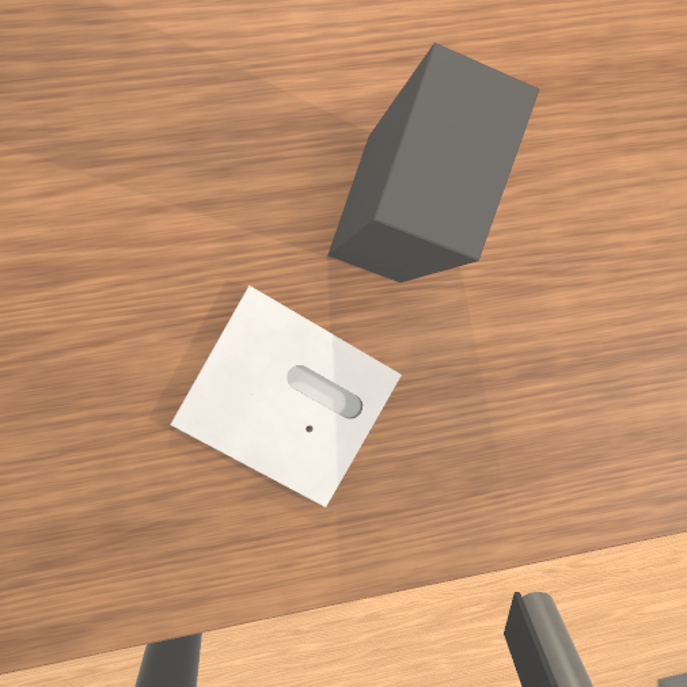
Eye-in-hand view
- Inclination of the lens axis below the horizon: 79 degrees
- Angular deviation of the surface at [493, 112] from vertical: 90 degrees
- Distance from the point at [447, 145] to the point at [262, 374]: 7.2 inches
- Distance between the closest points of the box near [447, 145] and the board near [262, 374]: 1.8 inches
